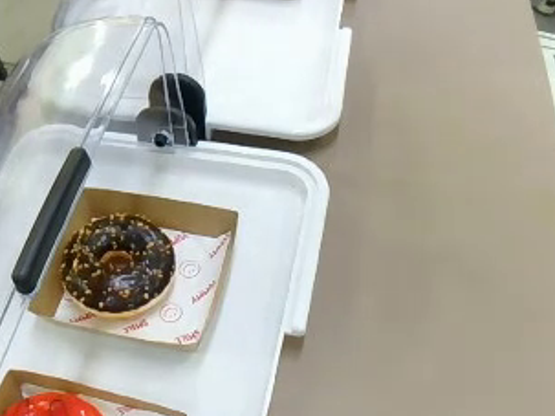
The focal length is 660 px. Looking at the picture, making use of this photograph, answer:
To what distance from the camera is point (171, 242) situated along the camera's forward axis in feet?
1.762

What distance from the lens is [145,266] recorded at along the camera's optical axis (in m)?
0.521

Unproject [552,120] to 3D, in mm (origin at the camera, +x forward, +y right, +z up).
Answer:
(694, 306, 101)

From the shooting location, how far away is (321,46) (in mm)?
735

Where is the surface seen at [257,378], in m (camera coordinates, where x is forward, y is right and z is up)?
(0.485, -0.014, -0.127)

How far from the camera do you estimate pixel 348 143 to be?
0.651 m

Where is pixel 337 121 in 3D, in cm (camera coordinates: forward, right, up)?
(66.8, 6.2, 8.7)

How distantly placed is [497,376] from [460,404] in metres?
0.042

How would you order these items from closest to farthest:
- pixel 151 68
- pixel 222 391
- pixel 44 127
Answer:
pixel 44 127
pixel 222 391
pixel 151 68

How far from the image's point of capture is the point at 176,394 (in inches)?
18.66

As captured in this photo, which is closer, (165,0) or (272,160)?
(165,0)

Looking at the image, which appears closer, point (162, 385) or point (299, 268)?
point (162, 385)

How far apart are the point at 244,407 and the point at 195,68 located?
13.21 inches

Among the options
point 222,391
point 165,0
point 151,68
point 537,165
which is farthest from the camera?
point 537,165

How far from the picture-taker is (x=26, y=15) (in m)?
2.259

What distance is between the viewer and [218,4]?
782 millimetres

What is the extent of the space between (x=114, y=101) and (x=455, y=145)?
367mm

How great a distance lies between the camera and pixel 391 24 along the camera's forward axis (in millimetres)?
782

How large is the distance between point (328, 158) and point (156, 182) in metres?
0.165

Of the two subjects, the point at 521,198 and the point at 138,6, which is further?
the point at 521,198

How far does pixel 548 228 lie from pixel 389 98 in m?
0.215

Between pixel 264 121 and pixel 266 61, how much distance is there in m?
0.115

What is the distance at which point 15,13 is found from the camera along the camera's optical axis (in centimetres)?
226.8
